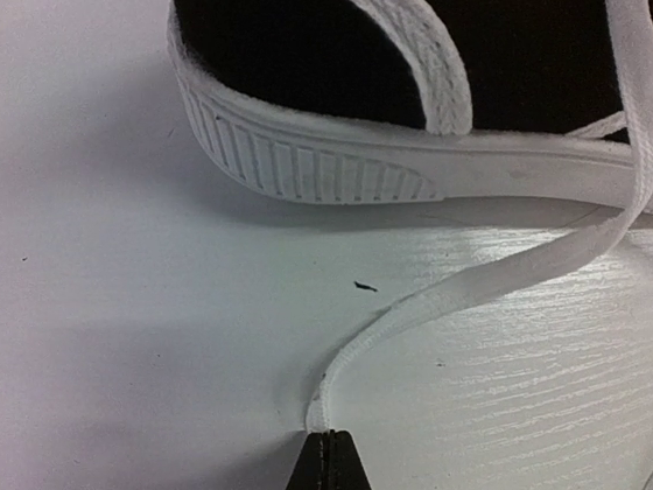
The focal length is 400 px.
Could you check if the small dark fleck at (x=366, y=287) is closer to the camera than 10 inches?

Yes

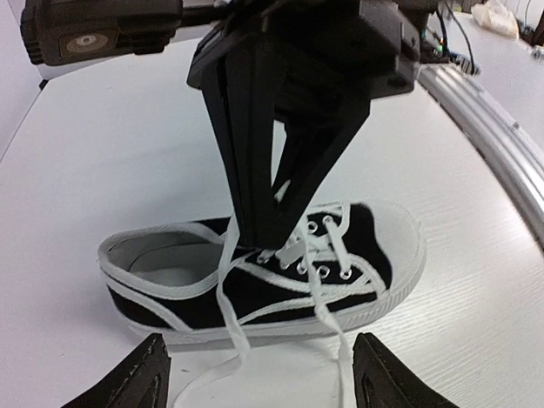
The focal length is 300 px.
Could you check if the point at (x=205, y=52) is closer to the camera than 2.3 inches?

No

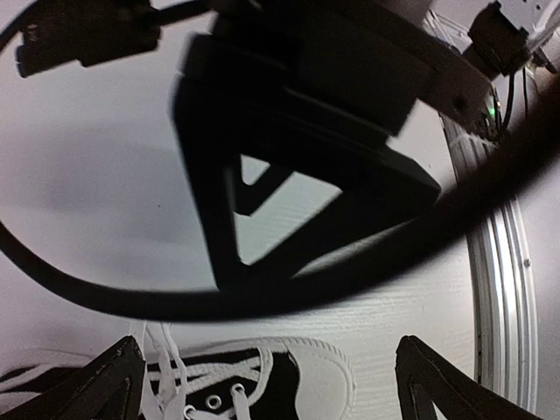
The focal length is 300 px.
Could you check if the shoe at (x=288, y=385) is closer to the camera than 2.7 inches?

No

